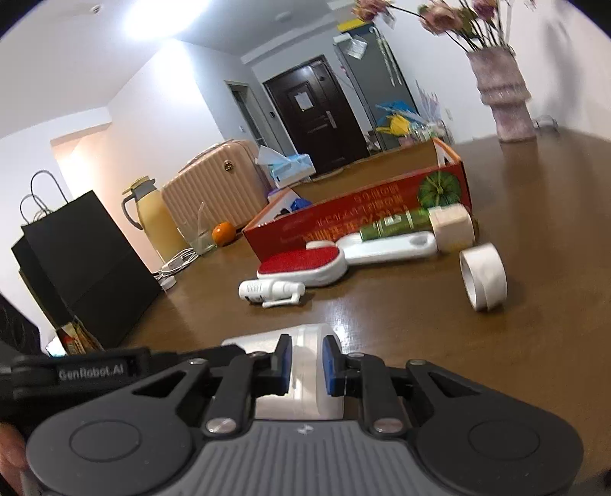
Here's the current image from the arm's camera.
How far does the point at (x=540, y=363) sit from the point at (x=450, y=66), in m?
It comes to 1.664 metres.

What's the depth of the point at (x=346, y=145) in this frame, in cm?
I'd estimate 437.9 centimetres.

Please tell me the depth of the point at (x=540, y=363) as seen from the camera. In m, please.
Looks like 0.125 metres.

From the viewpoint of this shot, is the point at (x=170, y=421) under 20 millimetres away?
No

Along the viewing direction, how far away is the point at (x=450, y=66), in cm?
108.8 centimetres or so.

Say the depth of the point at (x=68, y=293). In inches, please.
Somewhere near 15.7 inches.

